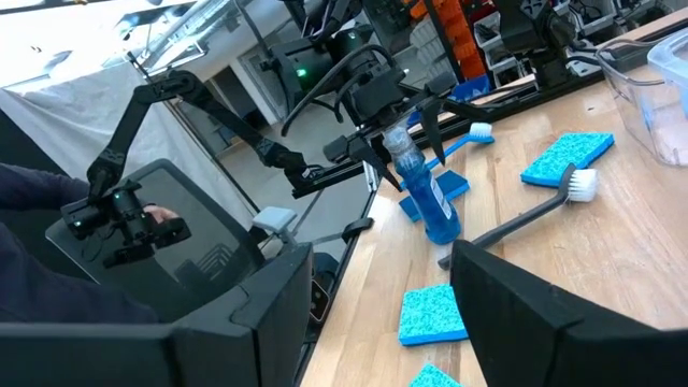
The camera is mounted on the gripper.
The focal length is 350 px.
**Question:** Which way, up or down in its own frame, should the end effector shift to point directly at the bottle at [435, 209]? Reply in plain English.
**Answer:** Move down.

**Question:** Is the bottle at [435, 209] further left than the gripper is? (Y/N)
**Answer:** N.

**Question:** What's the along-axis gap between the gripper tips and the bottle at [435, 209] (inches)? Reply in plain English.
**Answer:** Looks like 12.4 inches.

